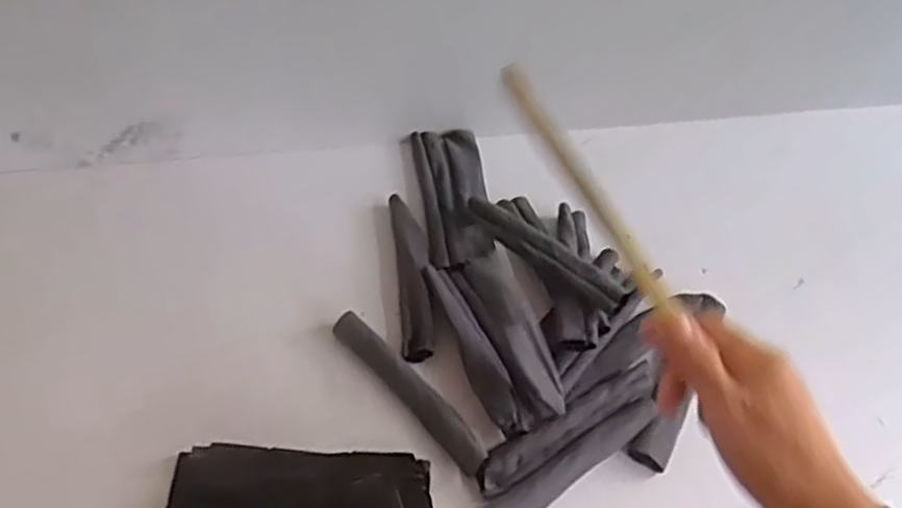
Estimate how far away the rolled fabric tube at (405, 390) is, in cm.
68.1
